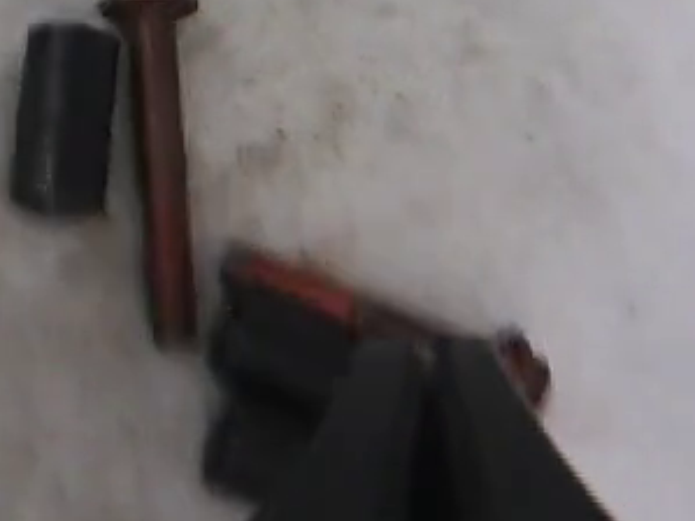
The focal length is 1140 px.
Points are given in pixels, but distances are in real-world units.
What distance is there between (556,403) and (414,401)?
17.1cm

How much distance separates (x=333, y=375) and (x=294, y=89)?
64 mm

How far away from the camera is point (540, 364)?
25.1cm

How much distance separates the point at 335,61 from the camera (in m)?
0.256

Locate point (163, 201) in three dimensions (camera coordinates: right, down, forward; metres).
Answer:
(-0.036, -0.012, 0.227)

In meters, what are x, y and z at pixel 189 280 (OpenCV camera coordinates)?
(-0.031, 0.004, 0.229)

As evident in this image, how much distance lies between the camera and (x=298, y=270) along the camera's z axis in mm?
239

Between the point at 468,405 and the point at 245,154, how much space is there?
151 mm

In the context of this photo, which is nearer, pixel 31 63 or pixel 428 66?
pixel 31 63

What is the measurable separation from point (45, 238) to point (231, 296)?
0.124 feet

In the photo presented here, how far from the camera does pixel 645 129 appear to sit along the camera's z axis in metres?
0.289

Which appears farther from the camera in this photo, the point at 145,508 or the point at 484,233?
the point at 484,233

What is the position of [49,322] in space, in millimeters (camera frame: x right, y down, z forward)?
(-56, 11, 224)

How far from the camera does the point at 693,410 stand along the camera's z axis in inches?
11.11

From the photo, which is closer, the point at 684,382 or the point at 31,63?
the point at 31,63

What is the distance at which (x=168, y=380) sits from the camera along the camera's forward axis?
0.762 ft

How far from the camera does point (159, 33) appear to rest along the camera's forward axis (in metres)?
0.228

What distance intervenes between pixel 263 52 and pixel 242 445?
8.4 cm

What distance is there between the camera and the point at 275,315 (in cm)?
22.8

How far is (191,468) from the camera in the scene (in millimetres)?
232

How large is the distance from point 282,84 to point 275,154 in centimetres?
1.6
